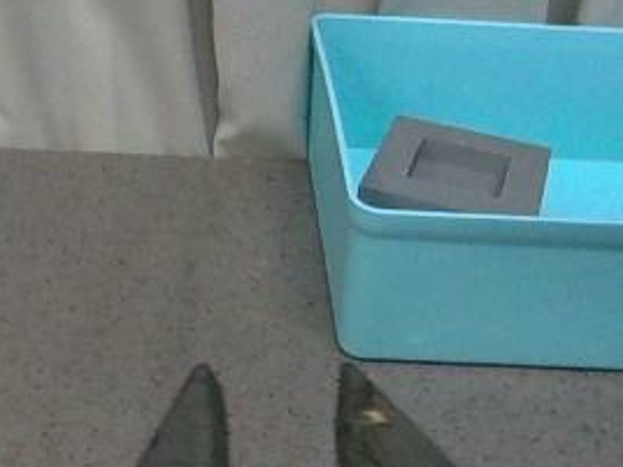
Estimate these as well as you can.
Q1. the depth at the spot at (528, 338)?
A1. Looks like 49.4 centimetres.

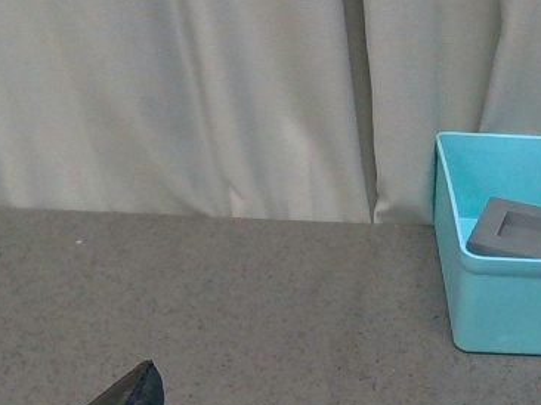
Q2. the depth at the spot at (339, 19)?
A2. Looks like 56.4 centimetres.

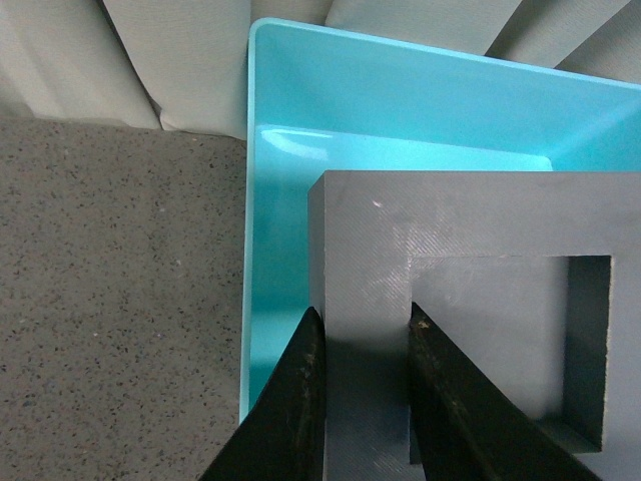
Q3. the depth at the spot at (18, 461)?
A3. Looks like 22.7 centimetres.

